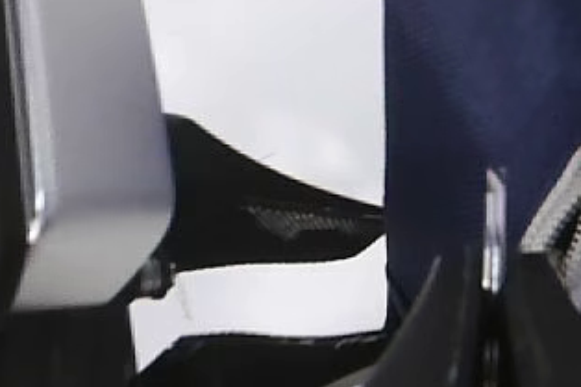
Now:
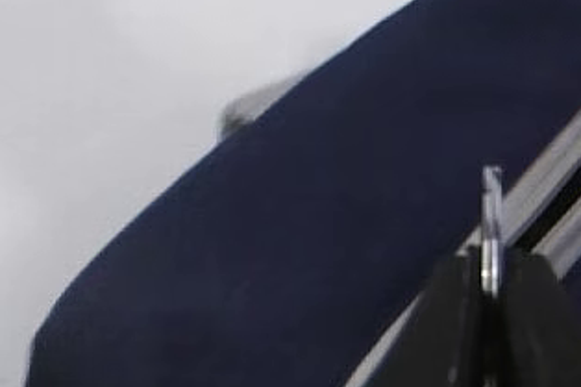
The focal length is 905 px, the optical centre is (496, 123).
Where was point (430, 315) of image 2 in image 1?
on the gripper
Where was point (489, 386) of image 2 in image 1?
on the gripper
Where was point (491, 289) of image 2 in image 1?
on the gripper
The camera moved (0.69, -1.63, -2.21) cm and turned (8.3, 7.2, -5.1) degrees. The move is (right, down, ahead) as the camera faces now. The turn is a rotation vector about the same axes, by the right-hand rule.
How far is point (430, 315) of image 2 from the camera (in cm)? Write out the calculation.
In image 1: it moves with the camera, so can't triangulate
Estimated depth ≈ 9.8 cm
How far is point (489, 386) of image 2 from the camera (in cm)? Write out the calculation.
In image 1: it moves with the camera, so can't triangulate
Estimated depth ≈ 11.0 cm
